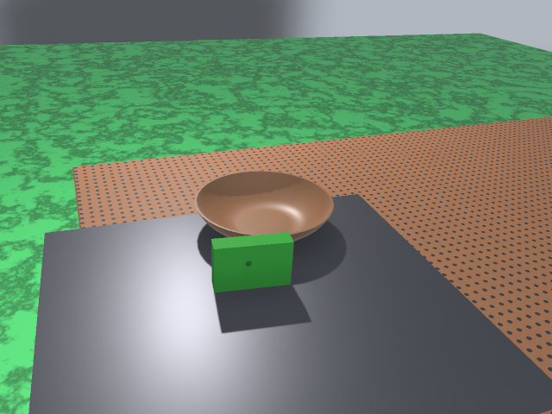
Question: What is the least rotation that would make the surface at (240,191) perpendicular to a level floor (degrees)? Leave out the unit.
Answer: 49

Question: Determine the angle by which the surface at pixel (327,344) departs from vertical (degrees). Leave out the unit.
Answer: 90

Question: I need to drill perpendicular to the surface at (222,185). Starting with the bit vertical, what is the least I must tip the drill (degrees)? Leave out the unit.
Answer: 57

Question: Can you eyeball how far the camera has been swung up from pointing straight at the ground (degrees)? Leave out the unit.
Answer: 61

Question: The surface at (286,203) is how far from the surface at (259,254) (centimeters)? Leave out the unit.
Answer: 19.0

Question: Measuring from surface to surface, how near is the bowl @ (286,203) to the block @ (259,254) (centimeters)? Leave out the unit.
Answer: 1.9

